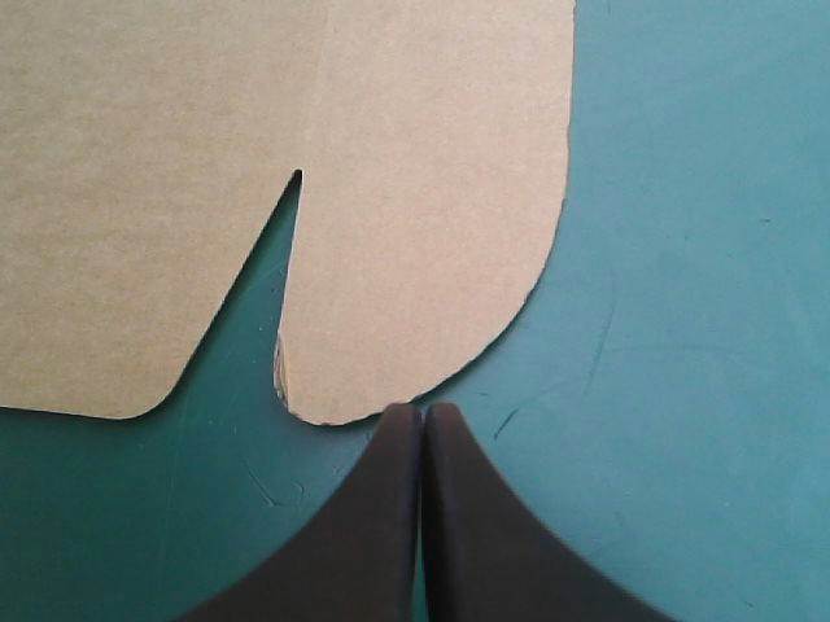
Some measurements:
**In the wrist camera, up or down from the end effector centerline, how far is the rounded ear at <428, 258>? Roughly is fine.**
Up: 2 mm

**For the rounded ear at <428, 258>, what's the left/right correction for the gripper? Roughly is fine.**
Right: 3 mm

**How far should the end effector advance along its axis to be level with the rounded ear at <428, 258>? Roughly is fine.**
107 mm

